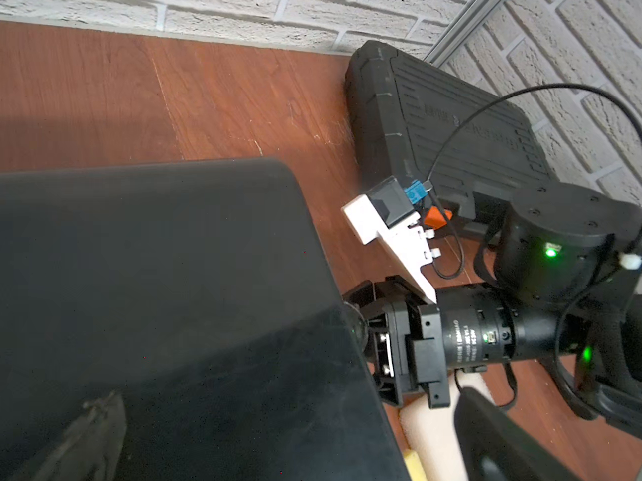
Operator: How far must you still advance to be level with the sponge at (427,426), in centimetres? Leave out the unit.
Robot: 13.6
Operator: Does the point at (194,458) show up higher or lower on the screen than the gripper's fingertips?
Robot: lower
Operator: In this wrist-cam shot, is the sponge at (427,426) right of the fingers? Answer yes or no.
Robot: yes
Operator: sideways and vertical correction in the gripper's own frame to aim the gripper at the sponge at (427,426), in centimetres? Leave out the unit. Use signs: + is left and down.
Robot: (-12.9, 22.8)
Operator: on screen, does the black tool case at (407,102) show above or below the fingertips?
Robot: above
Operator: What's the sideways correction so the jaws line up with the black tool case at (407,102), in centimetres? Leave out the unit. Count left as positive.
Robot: -15.7
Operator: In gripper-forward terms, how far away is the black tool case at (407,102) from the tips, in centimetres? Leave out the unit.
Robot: 40.6
